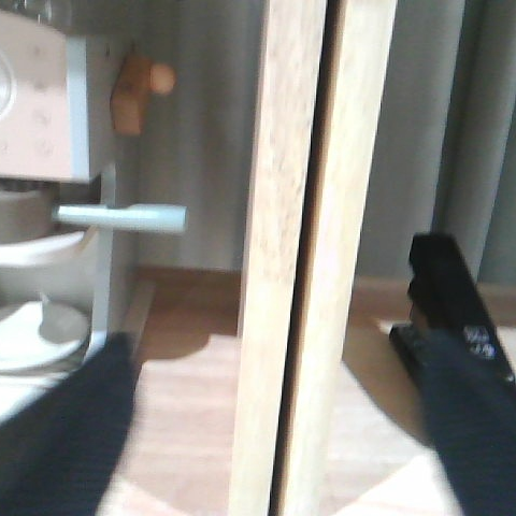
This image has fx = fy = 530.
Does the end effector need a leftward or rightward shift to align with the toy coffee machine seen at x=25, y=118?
left
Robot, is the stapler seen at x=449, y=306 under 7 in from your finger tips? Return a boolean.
false
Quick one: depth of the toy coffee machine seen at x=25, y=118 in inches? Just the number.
10.4
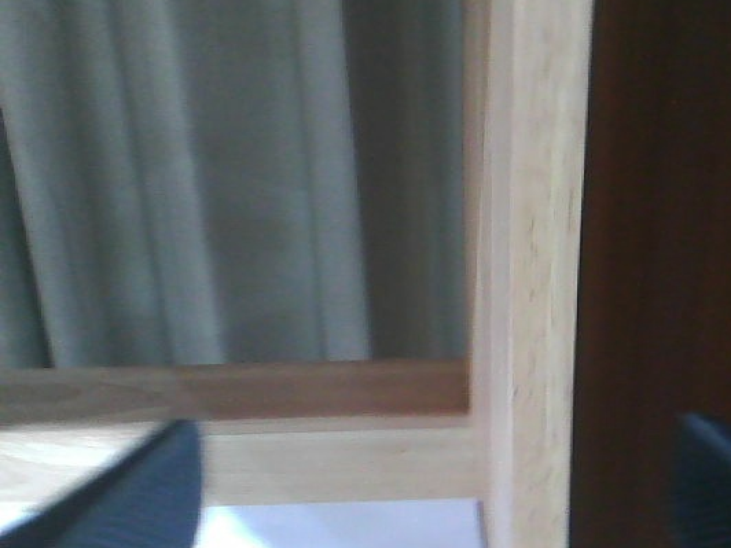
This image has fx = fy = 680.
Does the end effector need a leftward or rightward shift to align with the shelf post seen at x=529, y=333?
right
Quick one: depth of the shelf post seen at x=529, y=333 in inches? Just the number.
6.2
